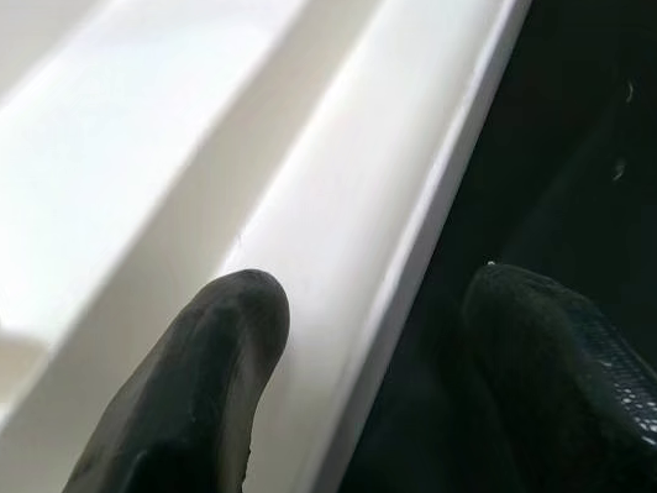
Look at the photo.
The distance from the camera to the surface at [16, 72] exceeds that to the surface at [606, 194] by 12.3 cm.
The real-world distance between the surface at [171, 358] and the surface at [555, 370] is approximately 5.2 cm.
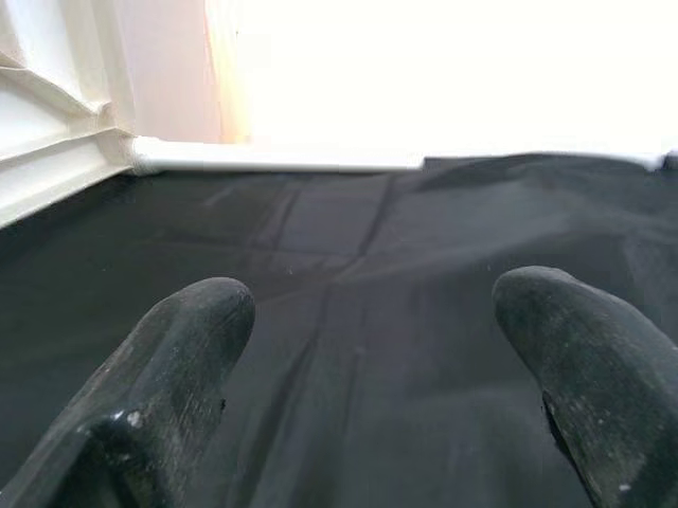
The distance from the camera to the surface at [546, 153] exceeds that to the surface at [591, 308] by 47.7 cm.
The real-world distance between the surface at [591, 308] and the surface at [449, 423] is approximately 16.9 cm.
